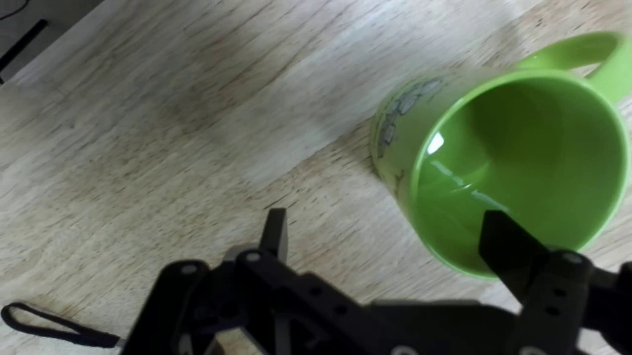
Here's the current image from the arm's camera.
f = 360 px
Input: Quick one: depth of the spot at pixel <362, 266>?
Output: ~0.257 metres
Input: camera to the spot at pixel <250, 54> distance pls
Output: ~0.212 metres
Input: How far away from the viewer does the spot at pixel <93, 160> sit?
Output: ~0.228 metres
